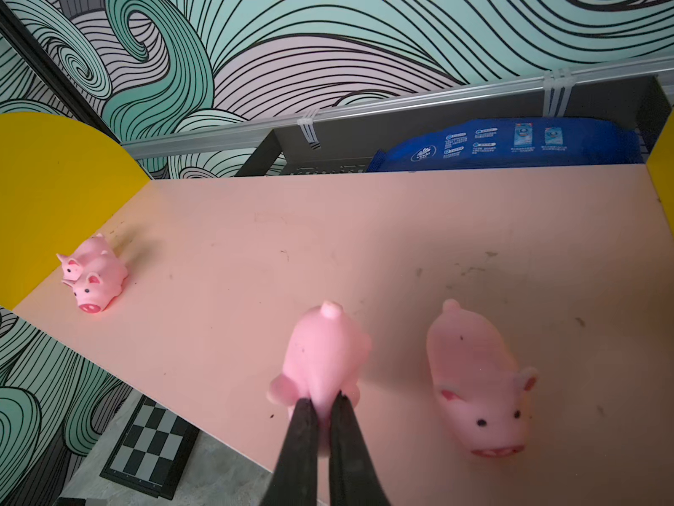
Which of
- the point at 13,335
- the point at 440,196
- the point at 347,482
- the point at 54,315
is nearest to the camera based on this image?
the point at 347,482

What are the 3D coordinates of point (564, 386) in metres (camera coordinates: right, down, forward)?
(0.085, 0.047, 0.114)

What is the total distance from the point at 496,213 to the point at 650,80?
0.214m

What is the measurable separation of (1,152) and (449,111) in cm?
45.0

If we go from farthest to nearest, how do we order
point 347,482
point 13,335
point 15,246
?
point 13,335 → point 15,246 → point 347,482

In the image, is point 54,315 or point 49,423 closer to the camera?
point 54,315

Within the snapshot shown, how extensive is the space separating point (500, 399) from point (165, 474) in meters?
0.633

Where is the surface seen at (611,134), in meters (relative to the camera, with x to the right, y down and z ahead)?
(0.227, -0.092, 0.250)

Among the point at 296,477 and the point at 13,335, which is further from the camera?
the point at 13,335

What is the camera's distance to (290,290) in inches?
6.90

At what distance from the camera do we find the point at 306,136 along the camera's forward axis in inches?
15.56

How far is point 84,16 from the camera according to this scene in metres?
0.409

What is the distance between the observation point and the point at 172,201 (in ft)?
1.014

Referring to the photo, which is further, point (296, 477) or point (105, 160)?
point (105, 160)

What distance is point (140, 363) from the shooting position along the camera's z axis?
17.1cm

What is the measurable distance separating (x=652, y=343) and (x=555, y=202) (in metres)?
0.076

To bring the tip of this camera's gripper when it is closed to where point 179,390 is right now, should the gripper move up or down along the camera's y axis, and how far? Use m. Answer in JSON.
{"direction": "down", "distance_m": 0.022}

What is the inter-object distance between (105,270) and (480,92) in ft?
1.256

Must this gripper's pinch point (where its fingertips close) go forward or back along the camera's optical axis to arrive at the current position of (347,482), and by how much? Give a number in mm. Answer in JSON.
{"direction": "back", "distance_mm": 34}

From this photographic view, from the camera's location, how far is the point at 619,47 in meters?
0.267

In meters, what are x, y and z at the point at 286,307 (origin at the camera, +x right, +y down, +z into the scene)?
(-0.030, 0.030, 0.168)

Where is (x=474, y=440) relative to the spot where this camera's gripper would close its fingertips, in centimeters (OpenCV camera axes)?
(5.2, 0.9, 0.4)

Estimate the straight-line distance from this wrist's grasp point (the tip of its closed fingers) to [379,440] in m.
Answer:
0.038

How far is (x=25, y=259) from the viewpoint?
0.267 metres

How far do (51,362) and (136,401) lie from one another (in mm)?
186

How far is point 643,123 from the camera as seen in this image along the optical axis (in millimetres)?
256

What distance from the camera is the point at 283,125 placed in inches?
15.63
